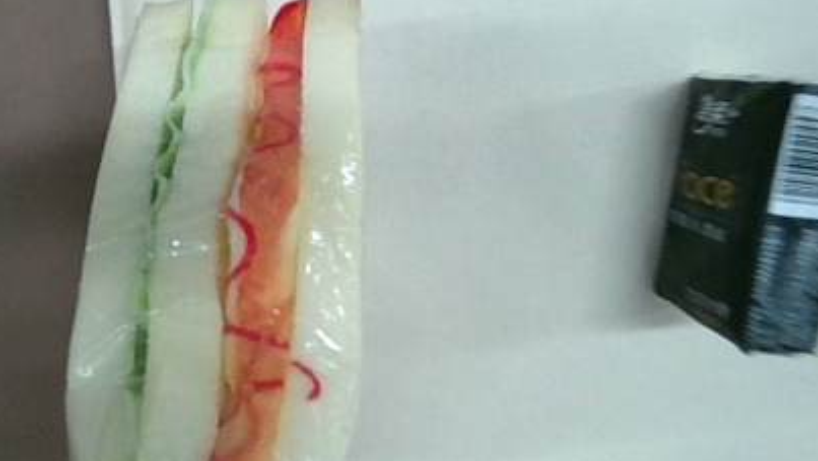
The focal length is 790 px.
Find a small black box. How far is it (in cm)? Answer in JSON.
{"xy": [762, 210], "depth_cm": 22.1}
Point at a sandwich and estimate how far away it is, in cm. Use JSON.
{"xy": [222, 323], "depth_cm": 12.4}
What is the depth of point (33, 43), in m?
0.249
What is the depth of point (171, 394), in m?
0.120
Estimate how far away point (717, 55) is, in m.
0.261
